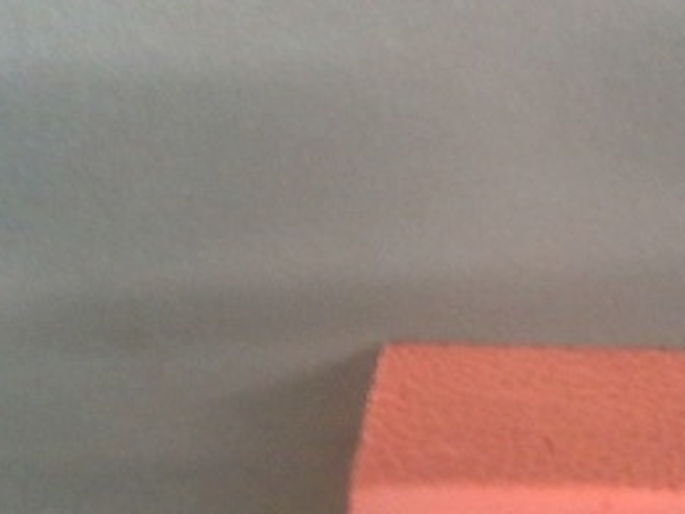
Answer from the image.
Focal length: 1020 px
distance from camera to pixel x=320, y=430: 206 millimeters
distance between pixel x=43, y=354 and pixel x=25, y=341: 4 millimeters
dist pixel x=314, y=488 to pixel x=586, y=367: 61 millimeters
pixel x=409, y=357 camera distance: 193 millimeters
